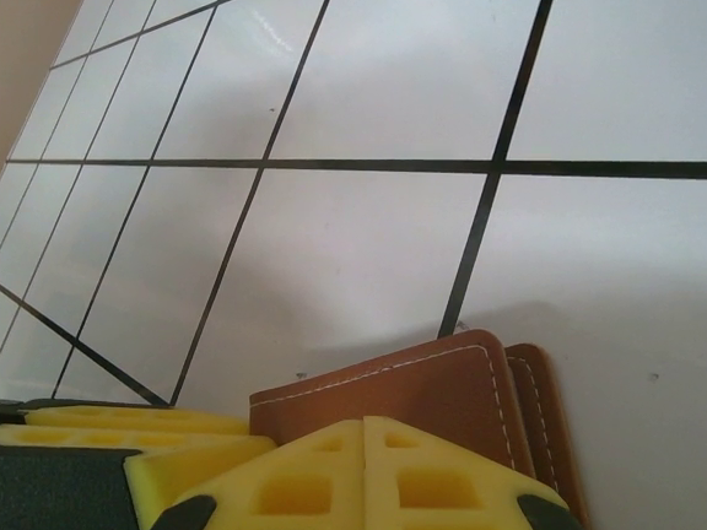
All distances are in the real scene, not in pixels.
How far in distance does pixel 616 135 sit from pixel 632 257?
3.0cm

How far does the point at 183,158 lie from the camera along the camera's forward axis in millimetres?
235

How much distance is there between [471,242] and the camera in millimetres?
123

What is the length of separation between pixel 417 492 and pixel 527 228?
0.07 meters

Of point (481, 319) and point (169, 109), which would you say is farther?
point (169, 109)

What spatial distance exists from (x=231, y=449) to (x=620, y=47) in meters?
0.13

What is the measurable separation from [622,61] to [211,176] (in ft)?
0.53

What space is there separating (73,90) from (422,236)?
15.46 inches

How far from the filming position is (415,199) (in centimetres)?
13.9

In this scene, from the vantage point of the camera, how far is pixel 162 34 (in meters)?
0.31

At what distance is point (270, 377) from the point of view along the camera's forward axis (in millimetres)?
151

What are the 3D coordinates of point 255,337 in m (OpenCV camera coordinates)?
(-0.032, 0.024, 0.161)

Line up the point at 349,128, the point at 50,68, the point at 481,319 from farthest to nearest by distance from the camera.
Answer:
the point at 50,68 > the point at 349,128 > the point at 481,319

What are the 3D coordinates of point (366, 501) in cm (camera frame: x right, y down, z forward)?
(0.2, 3.0, 6.2)

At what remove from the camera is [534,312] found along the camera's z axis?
0.11 metres

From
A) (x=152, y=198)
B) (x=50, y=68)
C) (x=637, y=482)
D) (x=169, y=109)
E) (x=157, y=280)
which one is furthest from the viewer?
(x=50, y=68)

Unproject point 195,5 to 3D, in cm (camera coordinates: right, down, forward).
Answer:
(-9.5, -15.7, 29.1)

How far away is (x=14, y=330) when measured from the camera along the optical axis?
0.30m

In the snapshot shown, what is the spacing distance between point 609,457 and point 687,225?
0.156 ft

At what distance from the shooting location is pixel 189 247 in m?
0.20

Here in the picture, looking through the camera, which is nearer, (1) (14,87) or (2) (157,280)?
(2) (157,280)

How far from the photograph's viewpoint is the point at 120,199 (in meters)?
0.27

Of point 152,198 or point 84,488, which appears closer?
point 84,488
